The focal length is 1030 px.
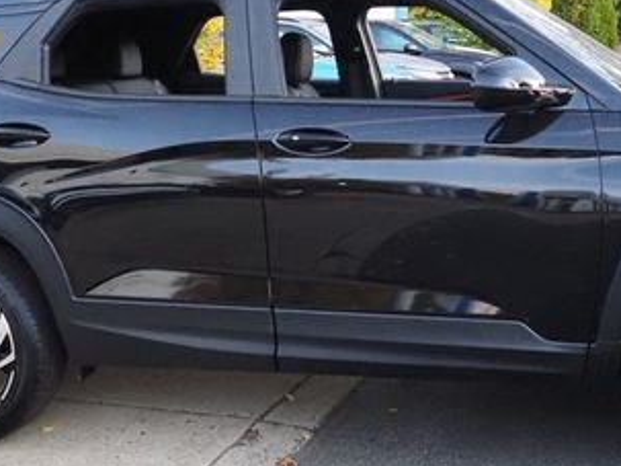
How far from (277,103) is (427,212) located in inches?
26.8

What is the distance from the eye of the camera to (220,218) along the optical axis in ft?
12.3

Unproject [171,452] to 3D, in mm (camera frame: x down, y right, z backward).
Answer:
(844, -533, -4108)

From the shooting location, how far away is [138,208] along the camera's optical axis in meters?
3.84

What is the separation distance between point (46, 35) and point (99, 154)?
1.85 ft

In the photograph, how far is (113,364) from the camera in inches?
161

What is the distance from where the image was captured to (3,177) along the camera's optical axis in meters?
3.98

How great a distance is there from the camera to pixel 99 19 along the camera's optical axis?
14.0 ft

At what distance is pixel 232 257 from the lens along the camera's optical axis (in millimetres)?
3789

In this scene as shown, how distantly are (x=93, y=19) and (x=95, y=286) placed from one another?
43.1 inches

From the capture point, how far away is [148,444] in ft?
13.8

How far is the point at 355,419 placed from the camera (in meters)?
4.35

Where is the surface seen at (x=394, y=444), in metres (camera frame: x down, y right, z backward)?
(0.82, 0.33, -4.07)

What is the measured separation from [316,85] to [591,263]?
1679mm

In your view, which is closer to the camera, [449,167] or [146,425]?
[449,167]

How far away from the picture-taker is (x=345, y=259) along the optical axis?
3655 mm

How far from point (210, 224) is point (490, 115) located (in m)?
1.08

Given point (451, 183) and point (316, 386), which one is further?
point (316, 386)

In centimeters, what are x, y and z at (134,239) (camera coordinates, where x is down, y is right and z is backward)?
(2, -64, -388)

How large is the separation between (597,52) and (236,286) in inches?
64.4
